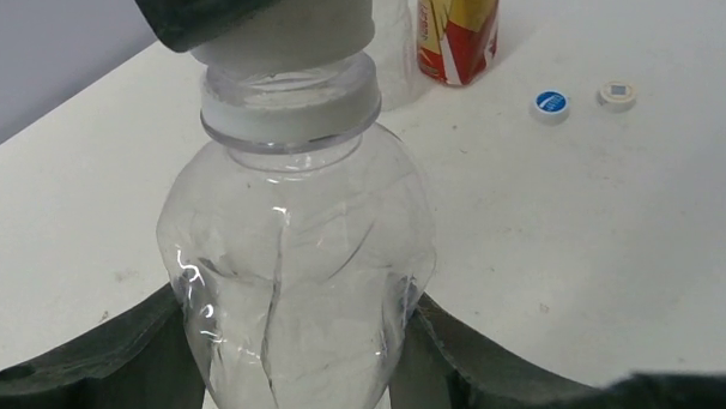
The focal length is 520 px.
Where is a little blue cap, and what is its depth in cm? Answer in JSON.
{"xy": [550, 106], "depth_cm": 45.3}
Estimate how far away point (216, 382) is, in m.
0.11
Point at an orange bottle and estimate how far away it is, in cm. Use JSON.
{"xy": [448, 60], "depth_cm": 47.5}
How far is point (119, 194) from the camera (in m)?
0.51
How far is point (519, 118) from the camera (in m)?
0.47
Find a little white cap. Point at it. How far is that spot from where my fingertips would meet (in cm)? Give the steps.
Where the fingertips would meet: at (299, 276), depth ~ 14.9 cm
Little white cap: at (617, 94), depth ~ 45.2 cm
Forward = object depth - fingertip depth = 45.2 - 14.9 = 30.3 cm
Right of the fingertips ~ 26.9 cm
Down from the fingertips ~ -12.5 cm
Straight-line distance = sqrt(forward**2 + right**2 + down**2) = sqrt(30.3**2 + 26.9**2 + (-12.5)**2) = 42.4 cm
